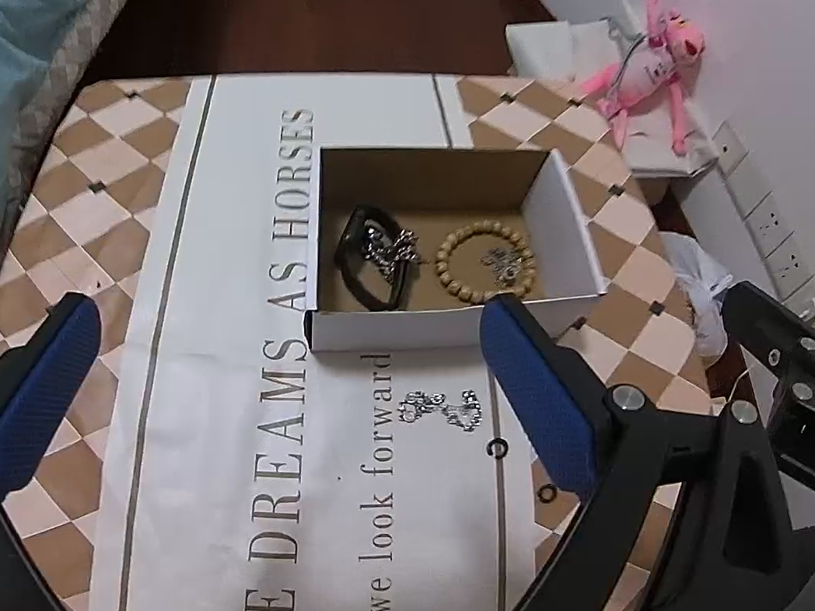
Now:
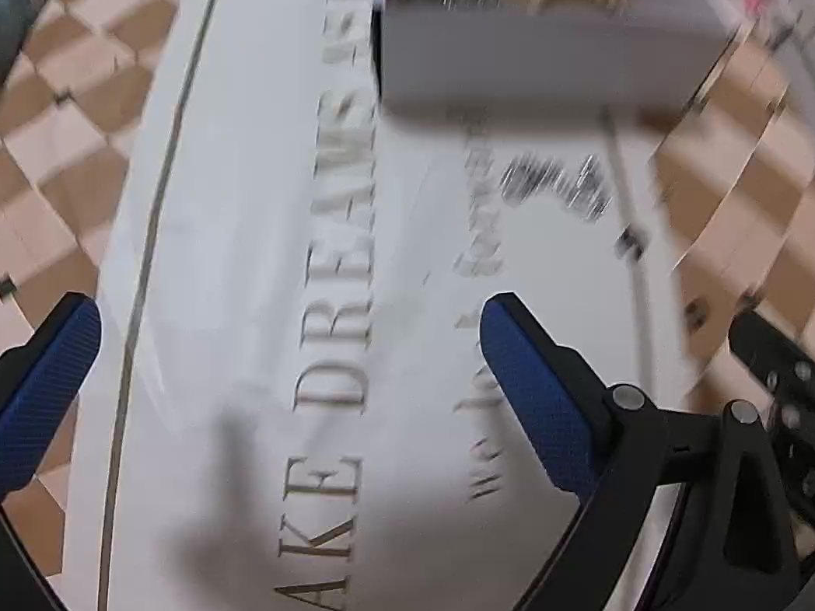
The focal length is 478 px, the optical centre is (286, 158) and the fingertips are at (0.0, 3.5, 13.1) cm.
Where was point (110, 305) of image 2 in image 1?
[112, 486]
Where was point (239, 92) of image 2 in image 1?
[202, 328]
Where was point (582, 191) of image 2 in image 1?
[462, 411]
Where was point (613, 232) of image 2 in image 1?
[487, 437]
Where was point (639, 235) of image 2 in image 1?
[505, 441]
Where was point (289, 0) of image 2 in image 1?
[242, 240]
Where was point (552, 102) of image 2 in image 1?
[444, 347]
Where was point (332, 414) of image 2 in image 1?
[275, 563]
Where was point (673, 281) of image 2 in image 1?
[531, 471]
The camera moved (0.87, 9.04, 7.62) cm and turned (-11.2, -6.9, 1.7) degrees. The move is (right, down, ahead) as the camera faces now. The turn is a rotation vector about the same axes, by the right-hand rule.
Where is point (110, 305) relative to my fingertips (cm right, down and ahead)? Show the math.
Match in image 1: (112, 486)
Lens distortion: too large to triangulate
Depth ≈ 20.2 cm
Right of the camera ≈ -8.1 cm
Down from the camera ≈ 6.7 cm
Offset = (right, down, depth) - fingertips = (-8.1, 6.7, 20.2) - (0.0, 3.5, 13.1) = (-8.1, 3.2, 7.1) cm
Between the fingers? no
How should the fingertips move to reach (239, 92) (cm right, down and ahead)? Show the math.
Match in image 1: (202, 328)
Lens distortion: too large to triangulate
Depth ≈ 25.3 cm
Right of the camera = (x - centre x) · depth / focal length = (239 - 286) · 25.3 / 478 = -2.5 cm
Down from the camera = (y - centre y) · depth / focal length = (92 - 158) · 25.3 / 478 = -3.5 cm
Offset = (right, down, depth) - fingertips = (-2.5, -3.5, 25.3) - (0.0, 3.5, 13.1) = (-2.5, -7.0, 12.2) cm
Between the fingers? no
